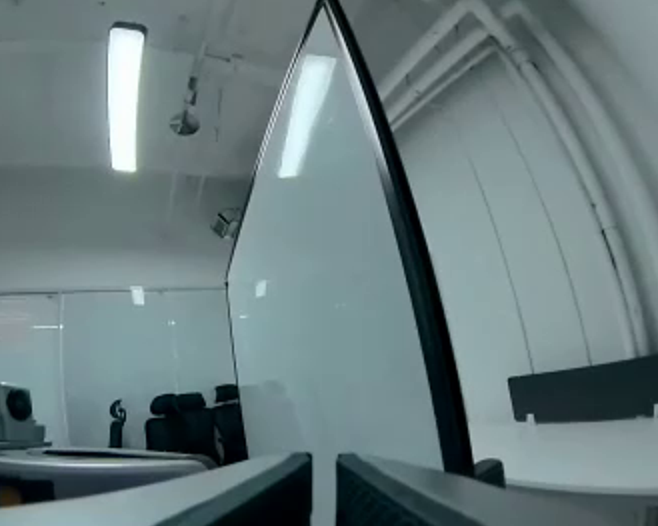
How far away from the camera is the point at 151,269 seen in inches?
120.55

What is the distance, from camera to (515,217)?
146.6cm

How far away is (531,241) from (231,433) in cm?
292.1

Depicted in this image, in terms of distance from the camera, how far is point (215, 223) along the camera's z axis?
3.666m

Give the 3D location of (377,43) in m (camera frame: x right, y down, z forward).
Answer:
(0.363, -1.665, 2.071)

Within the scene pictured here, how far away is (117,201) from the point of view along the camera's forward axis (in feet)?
10.033

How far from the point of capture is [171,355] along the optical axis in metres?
2.843

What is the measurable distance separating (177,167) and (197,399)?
7.956 ft

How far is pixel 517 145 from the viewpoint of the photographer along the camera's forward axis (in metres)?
1.448

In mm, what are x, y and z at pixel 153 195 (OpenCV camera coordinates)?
(-2088, -869, 3325)

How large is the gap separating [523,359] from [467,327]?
1.247ft

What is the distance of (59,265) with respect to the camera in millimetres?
2514

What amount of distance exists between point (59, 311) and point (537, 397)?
155.06 inches

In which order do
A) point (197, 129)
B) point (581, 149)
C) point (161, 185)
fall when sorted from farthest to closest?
point (161, 185) → point (197, 129) → point (581, 149)

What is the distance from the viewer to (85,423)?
2118 mm

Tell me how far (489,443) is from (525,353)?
56.0 centimetres

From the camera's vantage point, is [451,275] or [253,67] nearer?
[451,275]

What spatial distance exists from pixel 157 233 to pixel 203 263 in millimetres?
644

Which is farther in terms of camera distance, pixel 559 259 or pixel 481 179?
pixel 481 179

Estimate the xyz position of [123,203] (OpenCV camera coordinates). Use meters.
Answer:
(-2.353, -0.761, 3.093)

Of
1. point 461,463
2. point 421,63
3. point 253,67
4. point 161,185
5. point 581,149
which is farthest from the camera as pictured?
point 161,185

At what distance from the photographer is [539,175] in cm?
135.1
